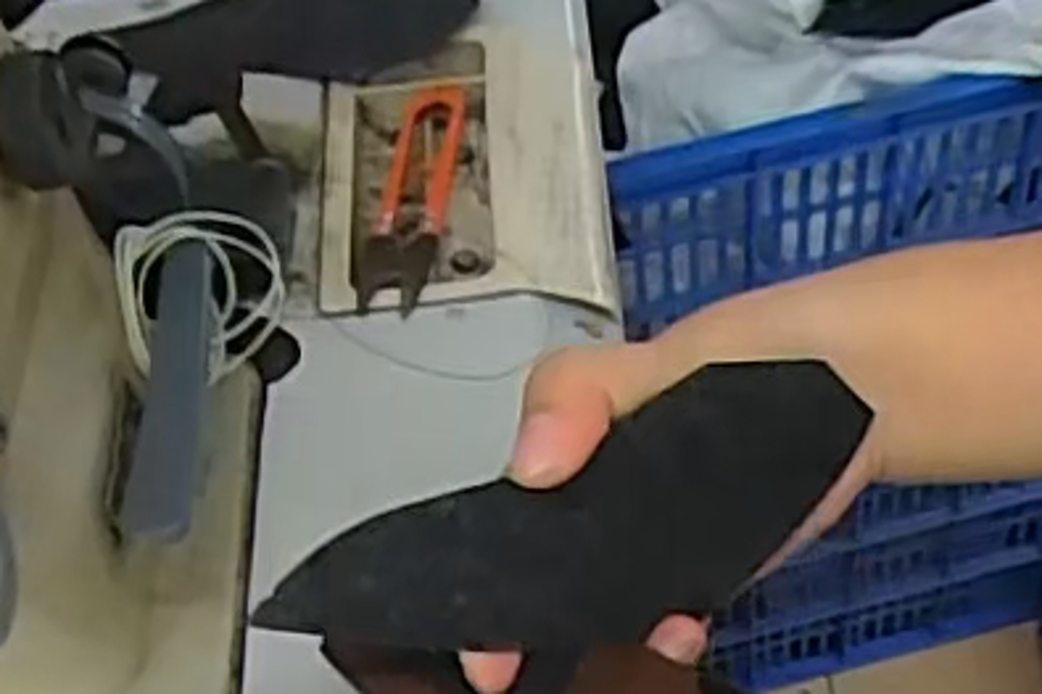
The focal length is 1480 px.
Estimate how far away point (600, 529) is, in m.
0.357
